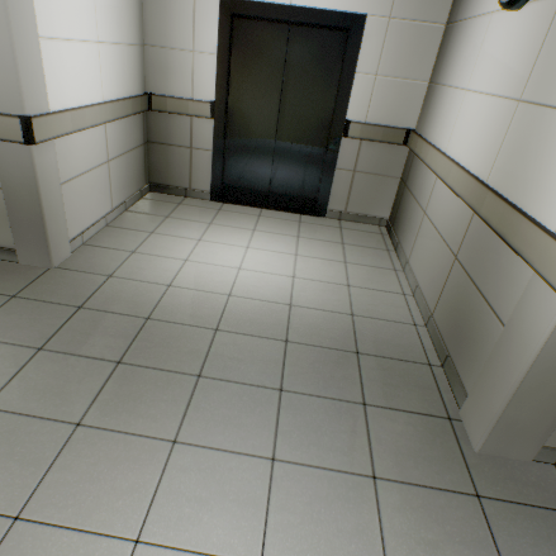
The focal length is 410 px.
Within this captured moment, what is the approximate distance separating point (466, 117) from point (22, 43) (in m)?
3.16

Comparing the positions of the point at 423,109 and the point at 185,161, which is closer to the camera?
the point at 423,109

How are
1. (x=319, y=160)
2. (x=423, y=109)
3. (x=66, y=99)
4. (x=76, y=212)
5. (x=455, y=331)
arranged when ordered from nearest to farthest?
(x=455, y=331)
(x=66, y=99)
(x=76, y=212)
(x=423, y=109)
(x=319, y=160)

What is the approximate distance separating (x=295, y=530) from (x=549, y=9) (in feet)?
9.77

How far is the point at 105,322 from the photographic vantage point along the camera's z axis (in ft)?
8.97

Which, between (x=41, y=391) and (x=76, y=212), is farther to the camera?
(x=76, y=212)

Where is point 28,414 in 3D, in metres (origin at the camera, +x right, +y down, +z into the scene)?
(-1.28, 0.70, 1.96)

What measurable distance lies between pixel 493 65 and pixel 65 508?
3.66 m

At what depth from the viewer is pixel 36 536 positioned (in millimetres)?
1457

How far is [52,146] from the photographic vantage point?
308cm

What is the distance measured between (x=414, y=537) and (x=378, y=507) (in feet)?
0.60

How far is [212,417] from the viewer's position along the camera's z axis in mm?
2121

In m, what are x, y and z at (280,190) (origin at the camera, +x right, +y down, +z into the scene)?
(0.01, -1.10, 5.33)

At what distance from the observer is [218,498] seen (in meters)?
1.71

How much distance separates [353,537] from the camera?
165cm

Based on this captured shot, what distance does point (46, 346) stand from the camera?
7.97 ft

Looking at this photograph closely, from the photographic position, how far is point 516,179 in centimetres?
239

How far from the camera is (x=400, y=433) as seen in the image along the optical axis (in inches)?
87.2

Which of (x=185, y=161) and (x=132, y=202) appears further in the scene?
(x=185, y=161)

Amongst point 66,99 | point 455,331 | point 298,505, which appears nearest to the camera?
point 298,505

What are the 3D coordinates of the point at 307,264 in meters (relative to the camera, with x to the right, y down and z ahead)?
(0.27, -0.12, 4.01)

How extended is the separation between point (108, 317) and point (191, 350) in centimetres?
69

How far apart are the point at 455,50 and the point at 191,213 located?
9.96ft
